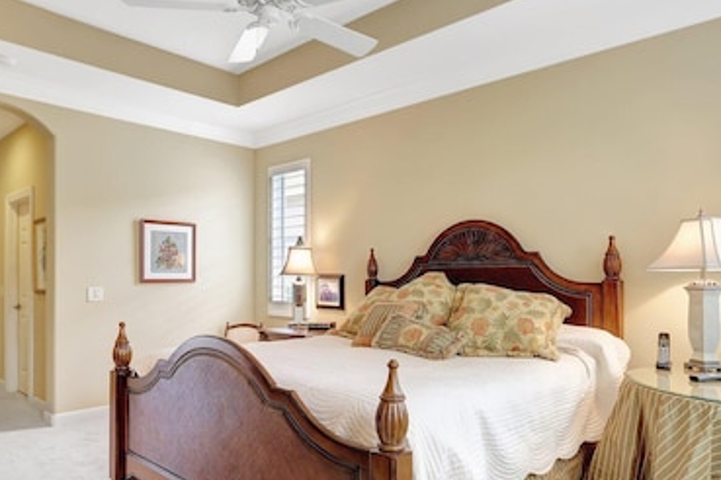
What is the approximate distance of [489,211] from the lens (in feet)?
12.8

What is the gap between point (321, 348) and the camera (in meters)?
3.18

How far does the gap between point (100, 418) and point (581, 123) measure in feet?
14.1

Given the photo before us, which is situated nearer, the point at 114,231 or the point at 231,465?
the point at 231,465

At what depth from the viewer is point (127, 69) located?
4.23 meters

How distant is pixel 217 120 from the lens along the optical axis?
5269 mm

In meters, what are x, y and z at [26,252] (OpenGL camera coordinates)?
(-3.29, -0.14, -5.35)

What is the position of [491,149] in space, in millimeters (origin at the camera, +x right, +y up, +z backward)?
(907, 617, -3911)

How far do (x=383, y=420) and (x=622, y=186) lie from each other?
7.79 feet

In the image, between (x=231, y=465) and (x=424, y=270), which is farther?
(x=424, y=270)

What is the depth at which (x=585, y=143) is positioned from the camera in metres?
3.46

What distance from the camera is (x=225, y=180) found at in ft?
18.2

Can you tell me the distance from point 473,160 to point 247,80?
7.03 ft

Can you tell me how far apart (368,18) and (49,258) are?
3.12m

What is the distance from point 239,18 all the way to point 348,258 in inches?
81.0

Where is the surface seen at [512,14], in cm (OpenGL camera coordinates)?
(87, 127, -328)

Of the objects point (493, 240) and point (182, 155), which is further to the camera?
point (182, 155)

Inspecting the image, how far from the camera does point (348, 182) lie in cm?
487

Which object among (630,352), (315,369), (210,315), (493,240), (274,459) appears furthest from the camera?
(210,315)

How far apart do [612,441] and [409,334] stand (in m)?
1.13

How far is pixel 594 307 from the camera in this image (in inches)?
129

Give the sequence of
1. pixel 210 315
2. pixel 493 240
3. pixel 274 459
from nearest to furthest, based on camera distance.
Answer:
pixel 274 459
pixel 493 240
pixel 210 315

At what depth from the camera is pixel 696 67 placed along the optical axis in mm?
3079
